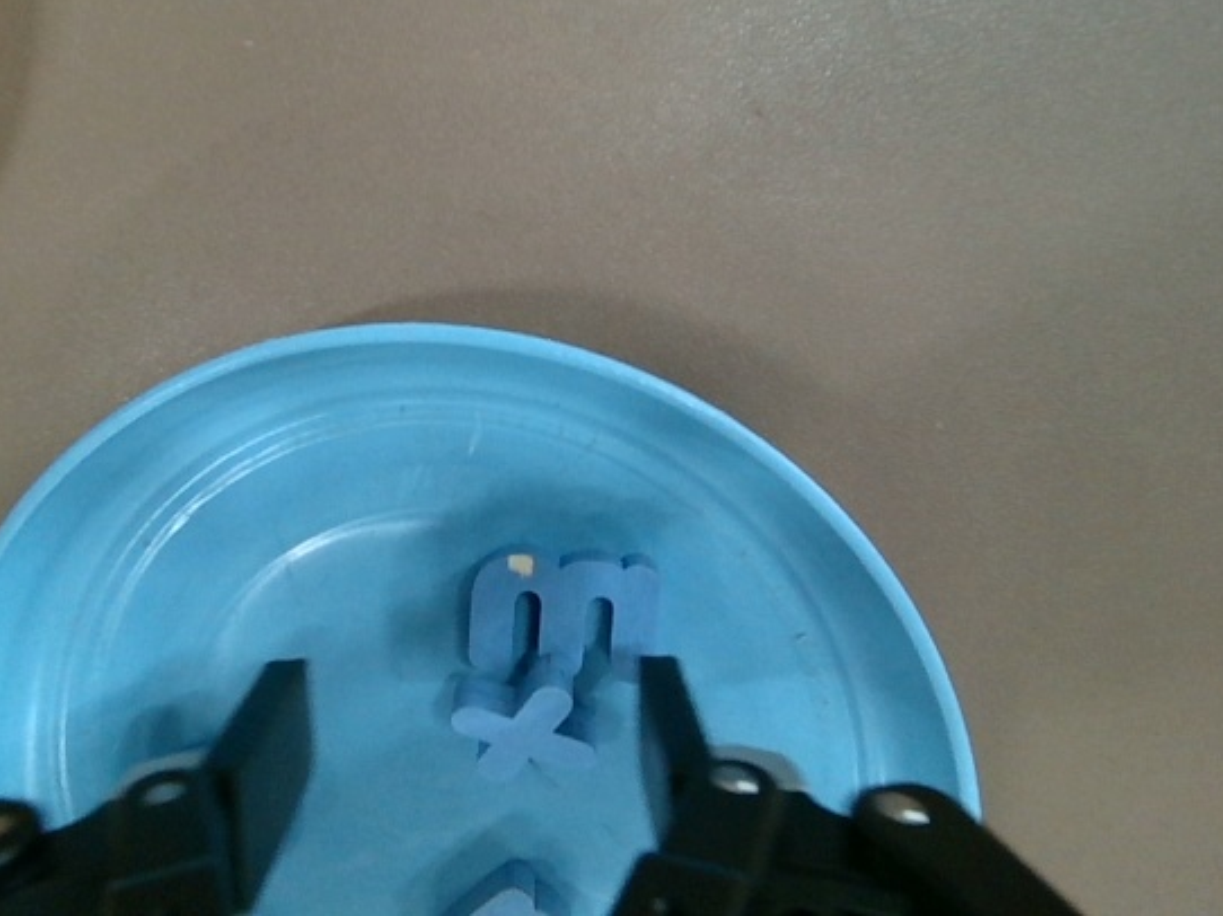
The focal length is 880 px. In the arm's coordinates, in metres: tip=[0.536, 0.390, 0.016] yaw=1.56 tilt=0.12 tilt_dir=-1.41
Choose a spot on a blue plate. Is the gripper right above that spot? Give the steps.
Blue plate: at (305, 497)
Spot straight below the gripper: (478, 675)
Error right in the picture ≈ -0.035 m
Error up in the picture ≈ 0.034 m
Picture right, in the arm's axes = (cos(yaw), sin(yaw)) = (cos(1.56), sin(1.56)) = (0.011, 1.000)
Picture up, in the arm's axes = (-sin(yaw), cos(yaw)) = (-1.000, 0.011)
Move = error right × picture right + error up × picture up = -0.035 × (0.011, 1.000) + 0.034 × (-1.000, 0.011) = (-0.034, -0.035) m
Target = tip + move = (0.536, 0.390) + (-0.034, -0.035) = (0.502, 0.355) m
Distance to move = √((-0.034)² + (-0.035)²) = 0.049 m
Lined up (within 0.02 m)? 0.049 ≥ 0.02, so no
